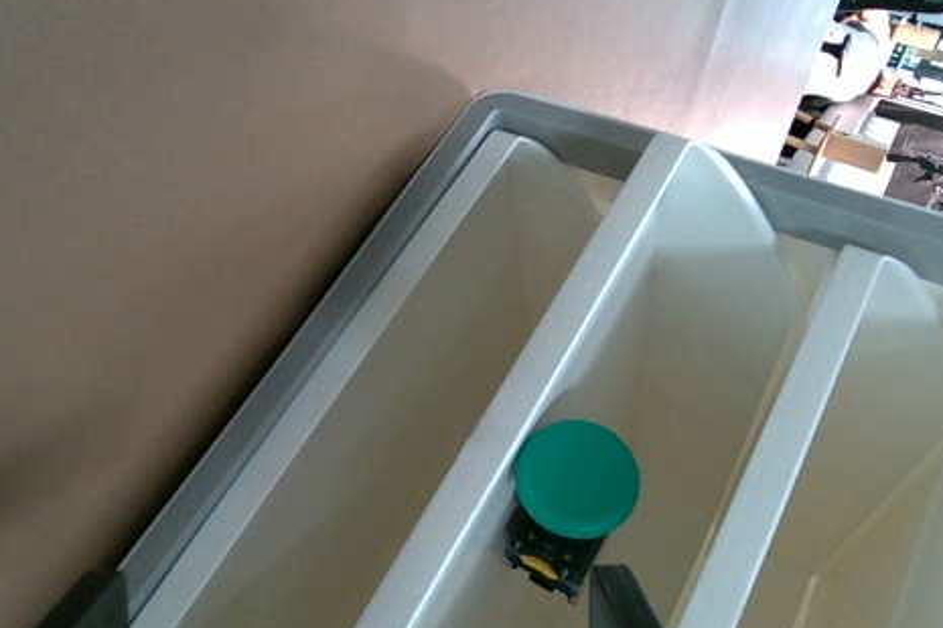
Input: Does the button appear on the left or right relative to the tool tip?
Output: The answer is right.
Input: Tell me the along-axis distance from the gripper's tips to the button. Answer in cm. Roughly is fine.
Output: 6cm.
